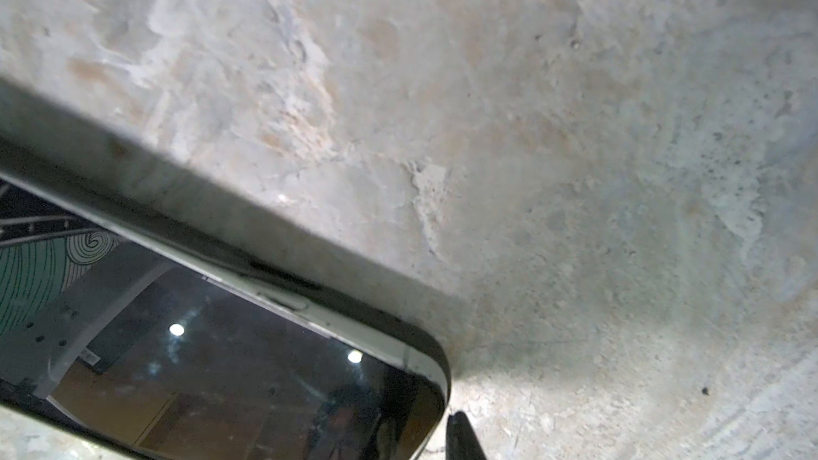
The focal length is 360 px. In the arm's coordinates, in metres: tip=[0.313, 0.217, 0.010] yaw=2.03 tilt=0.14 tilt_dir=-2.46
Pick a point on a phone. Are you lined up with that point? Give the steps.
Phone: pixel (72, 305)
Where the gripper would land: (417, 387)
Error right in the picture ≈ -0.090 m
Error up in the picture ≈ 0.029 m
Picture right, in the arm's axes = (cos(yaw), sin(yaw)) = (cos(2.03), sin(2.03)) = (-0.443, 0.896)
Picture up, in the arm's axes = (-sin(yaw), cos(yaw)) = (-0.896, -0.443)
Move = error right × picture right + error up × picture up = -0.090 × (-0.443, 0.896) + 0.029 × (-0.896, -0.443) = (0.014, -0.093) m
Goal = tip + move = (0.313, 0.217) + (0.014, -0.093) = (0.327, 0.124) m
Distance to move = √(0.014² + (-0.093)²) = 0.094 m
Lined up (within 0.02 m)? 0.094 ≥ 0.02, so no
